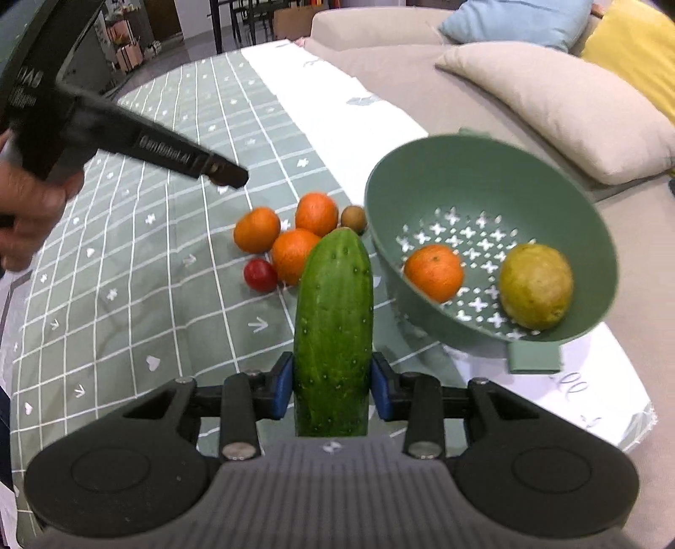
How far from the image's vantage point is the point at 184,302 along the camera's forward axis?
0.263 m

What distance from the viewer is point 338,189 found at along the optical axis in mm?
331

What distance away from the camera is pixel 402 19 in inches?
28.93

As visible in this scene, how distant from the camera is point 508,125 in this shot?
395mm

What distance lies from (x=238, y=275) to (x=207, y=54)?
11.575 ft

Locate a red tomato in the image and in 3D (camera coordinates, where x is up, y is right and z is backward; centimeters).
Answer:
[260, 275], at (0.8, -5.9, -25.0)

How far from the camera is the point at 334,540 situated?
0.032 metres

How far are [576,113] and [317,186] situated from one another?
0.378 meters

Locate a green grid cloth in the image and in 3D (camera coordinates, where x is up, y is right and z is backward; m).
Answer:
(139, 270), at (0.015, -0.205, -0.289)

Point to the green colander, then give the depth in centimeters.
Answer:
[430,178], 26.4 centimeters

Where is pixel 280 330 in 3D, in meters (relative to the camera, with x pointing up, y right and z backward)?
(-0.036, -0.042, -0.243)

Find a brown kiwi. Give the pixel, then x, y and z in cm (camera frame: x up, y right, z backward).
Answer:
[353,218], at (5.9, 1.8, -27.8)

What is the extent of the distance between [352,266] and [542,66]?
21.92 inches

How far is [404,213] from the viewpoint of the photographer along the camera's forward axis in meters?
0.271

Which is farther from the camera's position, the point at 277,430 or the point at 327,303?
the point at 277,430

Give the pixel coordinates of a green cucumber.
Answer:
(333,330)

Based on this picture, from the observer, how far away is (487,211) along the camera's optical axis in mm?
283

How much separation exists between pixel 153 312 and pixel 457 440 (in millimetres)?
272

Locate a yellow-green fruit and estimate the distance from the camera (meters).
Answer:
(536, 285), 0.184 meters

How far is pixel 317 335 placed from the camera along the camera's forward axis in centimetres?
12.5

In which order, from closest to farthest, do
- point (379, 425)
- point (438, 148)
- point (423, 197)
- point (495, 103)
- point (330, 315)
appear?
point (330, 315), point (379, 425), point (438, 148), point (423, 197), point (495, 103)

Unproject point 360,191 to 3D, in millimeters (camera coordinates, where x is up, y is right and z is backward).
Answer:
(100, 29, -327)

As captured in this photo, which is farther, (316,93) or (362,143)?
(316,93)
